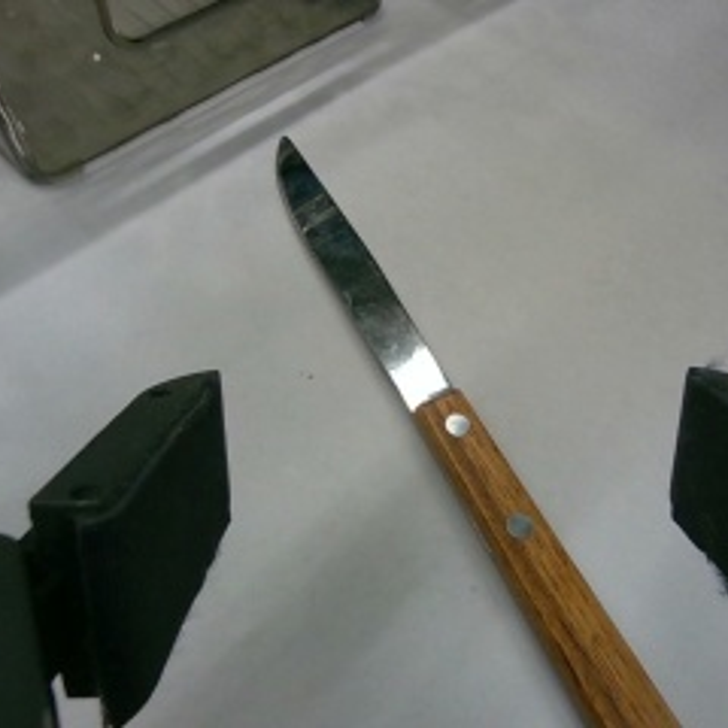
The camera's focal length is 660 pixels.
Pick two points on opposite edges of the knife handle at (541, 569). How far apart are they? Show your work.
Real size: about 1.5 cm
Edges: (510, 590), (566, 554)
Size in the image = sqrt((566 - 510)^2 + (590 - 554)^2) = 67 px
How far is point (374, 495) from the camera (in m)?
0.16
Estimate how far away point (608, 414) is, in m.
0.18
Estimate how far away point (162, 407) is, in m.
0.09
